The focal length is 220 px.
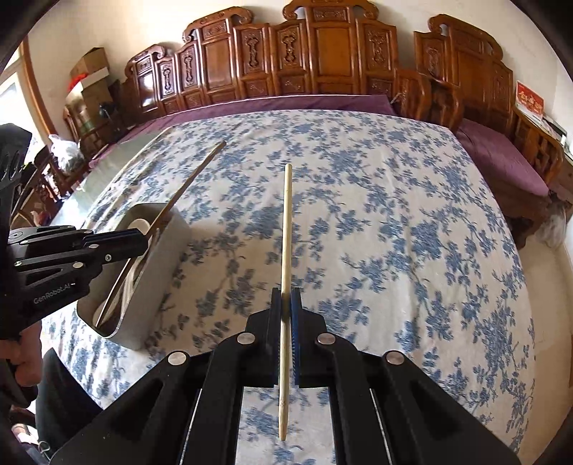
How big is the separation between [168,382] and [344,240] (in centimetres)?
25.2

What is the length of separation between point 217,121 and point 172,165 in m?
0.250

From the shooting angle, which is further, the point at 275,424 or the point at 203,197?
the point at 203,197

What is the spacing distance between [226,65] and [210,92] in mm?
213

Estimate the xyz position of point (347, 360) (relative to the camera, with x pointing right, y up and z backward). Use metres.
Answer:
(0.021, -0.040, -0.065)

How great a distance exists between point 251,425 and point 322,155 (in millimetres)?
431

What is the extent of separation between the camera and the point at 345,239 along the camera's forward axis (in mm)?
274

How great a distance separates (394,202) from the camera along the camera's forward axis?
0.988 feet

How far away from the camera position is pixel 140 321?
0.208m

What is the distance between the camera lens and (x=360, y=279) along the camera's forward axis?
238 mm

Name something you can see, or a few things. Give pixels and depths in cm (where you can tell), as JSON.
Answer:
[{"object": "dark chopstick", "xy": [190, 179]}, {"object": "carved wooden bench backs", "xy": [322, 64], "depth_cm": 89.1}]

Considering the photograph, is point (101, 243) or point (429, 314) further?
point (429, 314)

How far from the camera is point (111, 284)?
0.265 metres

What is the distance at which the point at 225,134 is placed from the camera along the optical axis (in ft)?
1.717

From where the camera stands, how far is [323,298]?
23.0cm

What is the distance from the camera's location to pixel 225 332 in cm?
21.9

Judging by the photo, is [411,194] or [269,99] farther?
[269,99]

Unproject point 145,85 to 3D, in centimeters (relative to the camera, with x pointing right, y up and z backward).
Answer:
(-111.6, 124.6, -115.8)
